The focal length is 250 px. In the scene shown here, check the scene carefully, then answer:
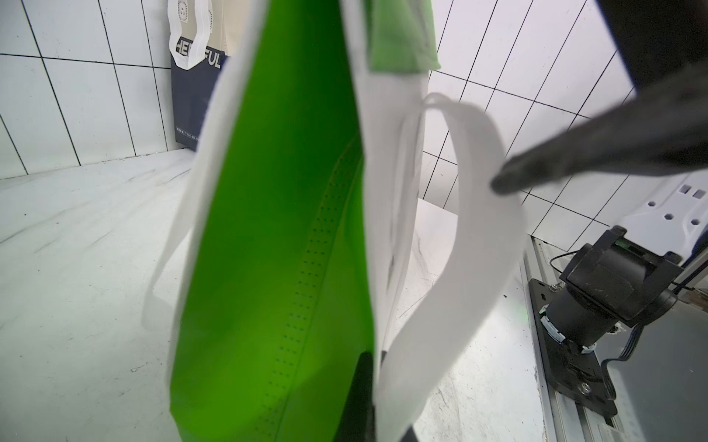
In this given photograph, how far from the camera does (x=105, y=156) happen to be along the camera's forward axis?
0.445 m

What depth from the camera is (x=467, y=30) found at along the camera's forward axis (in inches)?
19.47

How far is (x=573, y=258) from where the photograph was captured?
31.7 cm

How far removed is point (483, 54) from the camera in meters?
0.500

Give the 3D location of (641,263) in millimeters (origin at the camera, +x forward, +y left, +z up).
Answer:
(266, -295, -42)

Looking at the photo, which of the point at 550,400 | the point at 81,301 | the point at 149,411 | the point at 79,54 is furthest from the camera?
the point at 79,54

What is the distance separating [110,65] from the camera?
0.409 metres

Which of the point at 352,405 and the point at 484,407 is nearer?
the point at 352,405

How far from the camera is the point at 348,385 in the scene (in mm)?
106

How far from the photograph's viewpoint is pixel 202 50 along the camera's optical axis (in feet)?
1.381

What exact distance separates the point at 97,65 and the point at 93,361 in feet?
1.469

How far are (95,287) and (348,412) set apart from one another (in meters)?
0.316

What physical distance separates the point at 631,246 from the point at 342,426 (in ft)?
1.196

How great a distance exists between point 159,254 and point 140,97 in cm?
35.1

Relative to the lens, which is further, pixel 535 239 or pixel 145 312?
pixel 535 239

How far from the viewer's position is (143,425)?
0.174 m

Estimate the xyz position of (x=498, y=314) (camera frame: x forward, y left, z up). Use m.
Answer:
(0.357, -0.189, -0.124)

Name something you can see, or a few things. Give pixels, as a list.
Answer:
- takeout bag (268,249)
